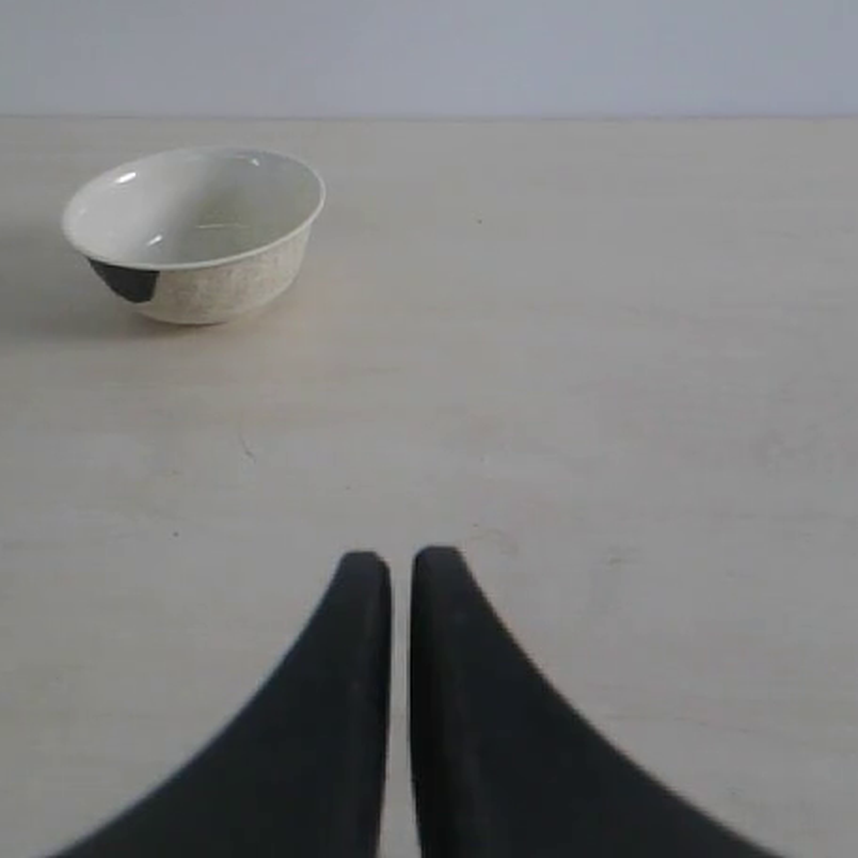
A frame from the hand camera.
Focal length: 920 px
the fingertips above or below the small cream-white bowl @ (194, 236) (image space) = below
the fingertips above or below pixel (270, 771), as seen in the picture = above
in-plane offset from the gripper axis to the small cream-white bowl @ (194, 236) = left: 10.8 cm and down: 3.6 cm
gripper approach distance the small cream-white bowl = 39.6 cm
